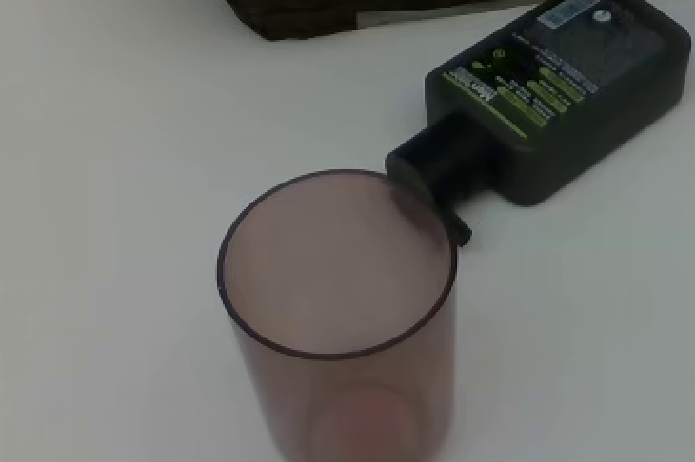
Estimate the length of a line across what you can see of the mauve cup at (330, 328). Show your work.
True size ≈ 6.4 cm
Opposite edges: (234, 325), (453, 333)
Apparent size = √((453 − 234)² + (333 − 325)²) = 219 px
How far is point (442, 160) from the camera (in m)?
0.45
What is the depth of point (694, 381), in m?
0.42
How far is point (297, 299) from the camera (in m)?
0.38
